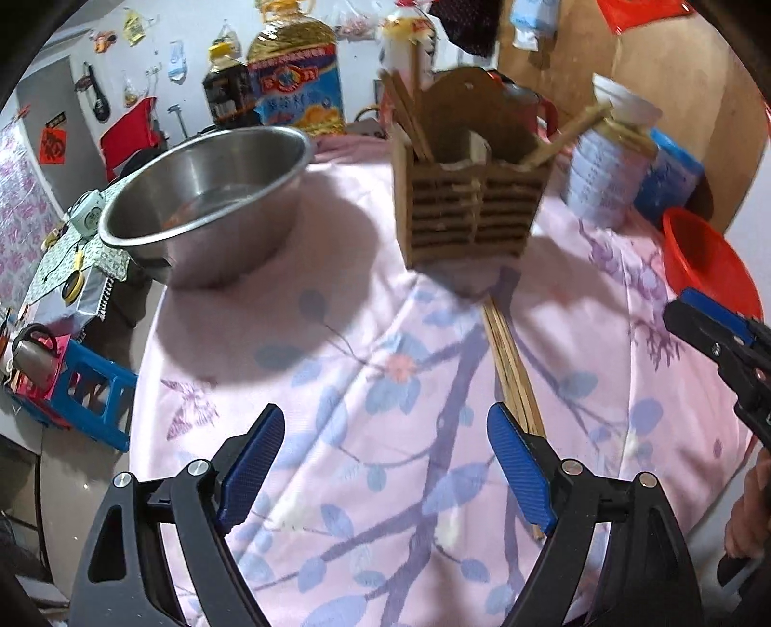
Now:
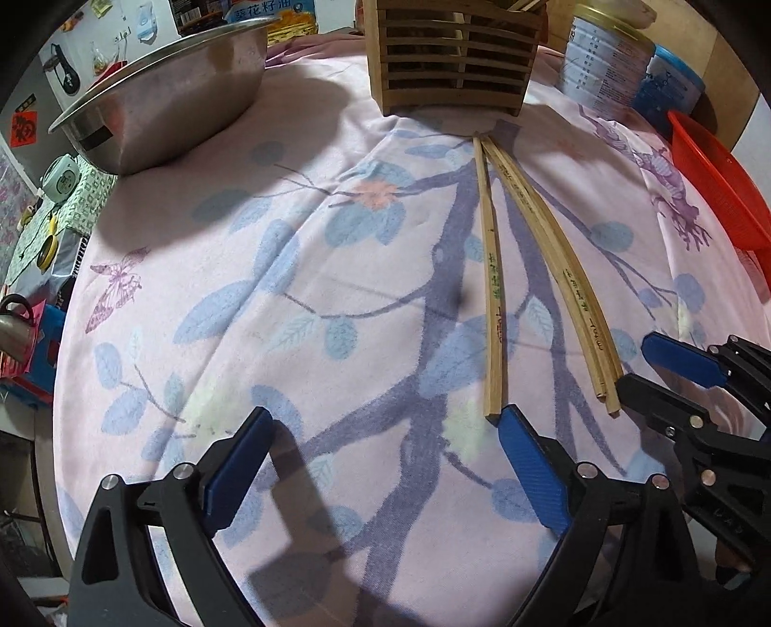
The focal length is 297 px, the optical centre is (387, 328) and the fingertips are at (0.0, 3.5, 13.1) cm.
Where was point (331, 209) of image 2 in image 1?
[368, 382]
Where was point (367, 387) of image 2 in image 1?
[392, 507]
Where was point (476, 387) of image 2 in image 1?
[456, 509]
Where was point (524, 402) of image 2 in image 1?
[484, 519]
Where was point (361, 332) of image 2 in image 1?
[389, 475]
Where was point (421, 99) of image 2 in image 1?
[438, 254]
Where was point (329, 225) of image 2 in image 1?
[368, 397]
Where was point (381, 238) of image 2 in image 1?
[403, 408]
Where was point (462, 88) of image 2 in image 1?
[474, 242]
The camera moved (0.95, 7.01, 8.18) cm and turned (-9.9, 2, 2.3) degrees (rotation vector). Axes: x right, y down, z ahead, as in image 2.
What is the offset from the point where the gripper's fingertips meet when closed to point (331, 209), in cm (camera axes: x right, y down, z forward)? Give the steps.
In image 1: (368, 382)
Lens distortion: too large to triangulate
Depth ~ 16.1 cm
Right of the camera ~ -3.2 cm
Down from the camera ~ -6.9 cm
From the fingertips = (right, down, depth) - fingertips = (-3.2, -6.9, 16.1) - (0.0, 3.5, 13.1) = (-3.2, -10.4, 3.0) cm
If I closed now, would that point be between the fingertips? no
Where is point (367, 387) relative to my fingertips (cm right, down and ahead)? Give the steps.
In image 1: (392, 507)
Lens distortion: too large to triangulate
Depth ~ 12.1 cm
Right of the camera = (x - centre x) * depth / focal length = (367 - 387) * 12.1 / 297 = -0.8 cm
Down from the camera = (y - centre y) * depth / focal length = (387 - 328) * 12.1 / 297 = 2.4 cm
From the fingertips = (right, down, depth) - fingertips = (-0.8, 2.4, 12.1) - (0.0, 3.5, 13.1) = (-0.8, -1.1, -1.0) cm
If I closed now, would that point be between the fingertips? maybe
